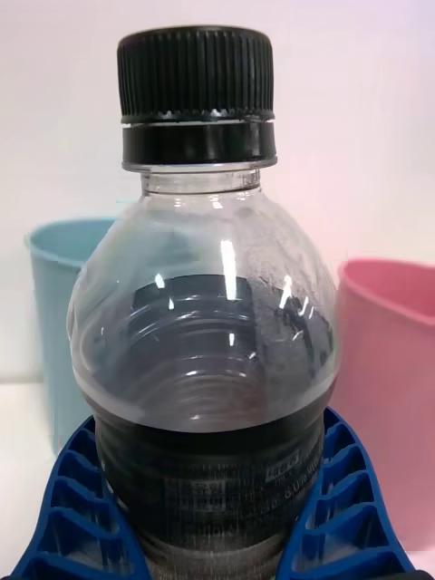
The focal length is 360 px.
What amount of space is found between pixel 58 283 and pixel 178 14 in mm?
291

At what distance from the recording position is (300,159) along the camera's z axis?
0.424 metres

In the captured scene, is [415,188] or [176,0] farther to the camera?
[415,188]

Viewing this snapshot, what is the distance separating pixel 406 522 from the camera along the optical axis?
286 millimetres

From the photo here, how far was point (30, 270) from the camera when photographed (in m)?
0.411

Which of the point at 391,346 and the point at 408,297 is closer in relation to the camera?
the point at 391,346

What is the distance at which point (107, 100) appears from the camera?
361 millimetres

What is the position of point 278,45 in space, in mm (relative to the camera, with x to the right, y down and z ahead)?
(66, -261, 375)

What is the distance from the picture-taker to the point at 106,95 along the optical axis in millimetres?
359

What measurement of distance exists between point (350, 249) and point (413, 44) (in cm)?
24.3

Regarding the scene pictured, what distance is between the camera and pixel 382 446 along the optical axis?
27.0 centimetres

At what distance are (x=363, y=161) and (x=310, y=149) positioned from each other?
7.6 cm

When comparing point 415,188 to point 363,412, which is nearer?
point 363,412

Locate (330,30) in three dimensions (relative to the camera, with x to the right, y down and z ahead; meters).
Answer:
(0.123, -0.282, 0.380)

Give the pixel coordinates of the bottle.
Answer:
(200,362)

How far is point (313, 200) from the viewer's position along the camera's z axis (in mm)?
448

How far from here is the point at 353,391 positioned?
0.907 feet

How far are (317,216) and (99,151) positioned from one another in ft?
0.893

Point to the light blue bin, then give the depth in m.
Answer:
[59, 308], 0.273 m
